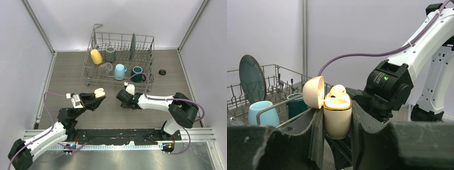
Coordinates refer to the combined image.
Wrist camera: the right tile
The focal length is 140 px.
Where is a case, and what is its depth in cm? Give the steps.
Location: (337, 120)
Edge pixels: (312, 77), (349, 130)
Size in the image = √((349 - 312)² + (130 - 77)²) = 65 px
Physical size ≈ 4.9 cm
Depth = focal length × physical size / size in the image = 140 × 4.9 / 65 = 10.6 cm
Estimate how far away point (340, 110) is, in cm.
9.9
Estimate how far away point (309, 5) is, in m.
0.870
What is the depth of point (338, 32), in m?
0.827
